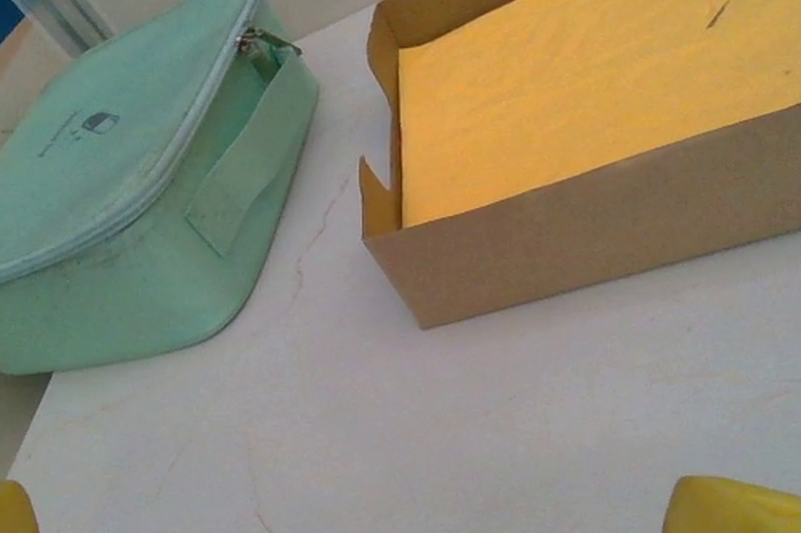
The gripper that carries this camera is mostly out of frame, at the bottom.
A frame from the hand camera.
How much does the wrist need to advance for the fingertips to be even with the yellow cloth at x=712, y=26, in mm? 224 mm
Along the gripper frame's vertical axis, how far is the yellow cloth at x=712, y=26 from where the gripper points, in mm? up 53 mm
